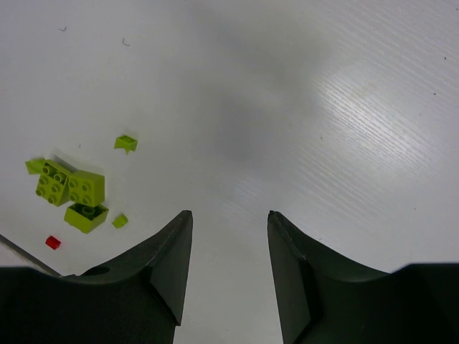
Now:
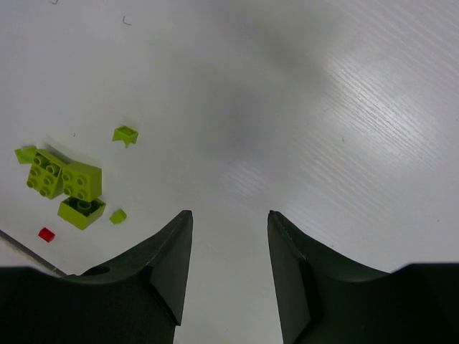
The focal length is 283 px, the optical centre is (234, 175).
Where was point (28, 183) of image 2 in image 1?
[37, 192]
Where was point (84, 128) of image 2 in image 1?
[88, 139]
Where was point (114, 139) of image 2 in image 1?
[116, 147]
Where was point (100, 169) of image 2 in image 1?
[103, 176]
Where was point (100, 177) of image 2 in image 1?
[103, 184]
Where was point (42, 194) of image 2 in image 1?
[50, 201]
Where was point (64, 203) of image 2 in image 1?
[70, 208]
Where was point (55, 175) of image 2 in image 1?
[62, 183]
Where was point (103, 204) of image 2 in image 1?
[106, 210]
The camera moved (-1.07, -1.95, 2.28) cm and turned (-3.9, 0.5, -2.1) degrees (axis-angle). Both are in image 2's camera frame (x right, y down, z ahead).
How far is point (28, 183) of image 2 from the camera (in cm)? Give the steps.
Same point in image 1: (37, 192)
Lens distortion: small
Corrected for the turn = (37, 192) rotated by (3.9, -0.5, 2.1) degrees = (33, 165)
Disparity in y = 165 − 183 = -18 px
Pixels from centre = 165 − 175 = -10 px
Depth = (focal length × move down − pixels from centre × move ahead) / disparity = (283 × (-1.95) − (-10) × 2.28) / (-18) = (-551.85 − (-22.8)) / (-18) = -529.05 / (-18) = 29.4 cm
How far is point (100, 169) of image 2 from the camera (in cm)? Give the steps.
Same point in image 1: (103, 176)
Lens distortion: small
Corrected for the turn = (103, 176) rotated by (3.9, -0.5, 2.1) degrees = (100, 152)
Disparity in y = 152 − 169 = -17 px
Pixels from centre = 152 − 175 = -23 px
Depth = (focal length × move down − pixels from centre × move ahead) / disparity = (283 × (-1.95) − (-23) × 2.28) / (-17) = (-551.85 − (-52.44)) / (-17) = -499.41 / (-17) = 29.4 cm
